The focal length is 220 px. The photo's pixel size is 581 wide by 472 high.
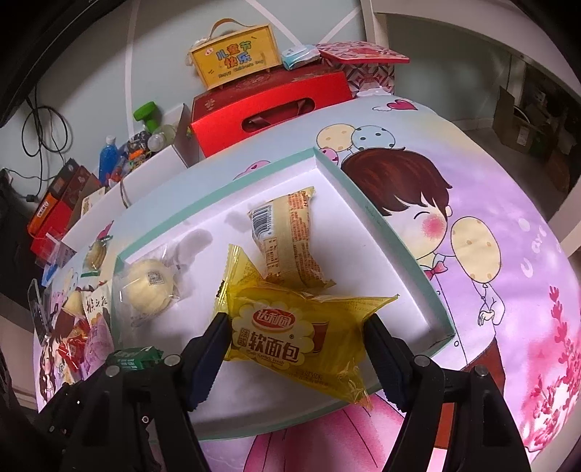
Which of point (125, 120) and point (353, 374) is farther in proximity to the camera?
point (125, 120)

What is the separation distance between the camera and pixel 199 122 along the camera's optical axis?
343 mm

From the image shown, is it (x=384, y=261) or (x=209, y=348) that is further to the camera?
(x=384, y=261)

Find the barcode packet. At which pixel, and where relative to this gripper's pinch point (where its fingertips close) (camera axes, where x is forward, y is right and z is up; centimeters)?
(287, 240), offset (3.1, -0.6, 4.8)

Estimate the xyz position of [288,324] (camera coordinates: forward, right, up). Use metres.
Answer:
(0.103, -0.003, -0.032)

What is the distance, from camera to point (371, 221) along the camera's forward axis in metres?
0.18

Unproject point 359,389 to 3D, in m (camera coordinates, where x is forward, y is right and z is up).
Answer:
(0.098, 0.034, -0.069)

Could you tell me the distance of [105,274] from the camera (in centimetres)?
26.4

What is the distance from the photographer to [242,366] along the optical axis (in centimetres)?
16.3

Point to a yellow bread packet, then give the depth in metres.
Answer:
(283, 338), 0.101 metres

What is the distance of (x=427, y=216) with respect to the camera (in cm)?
18.2

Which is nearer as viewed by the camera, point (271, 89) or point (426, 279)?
point (426, 279)

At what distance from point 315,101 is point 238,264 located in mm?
404

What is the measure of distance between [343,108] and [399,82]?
1.991 feet

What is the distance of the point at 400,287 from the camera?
0.541ft

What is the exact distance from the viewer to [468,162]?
0.20 metres

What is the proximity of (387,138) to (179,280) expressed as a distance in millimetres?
302

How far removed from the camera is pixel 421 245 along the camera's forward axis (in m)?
0.17

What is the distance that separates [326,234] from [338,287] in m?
0.05
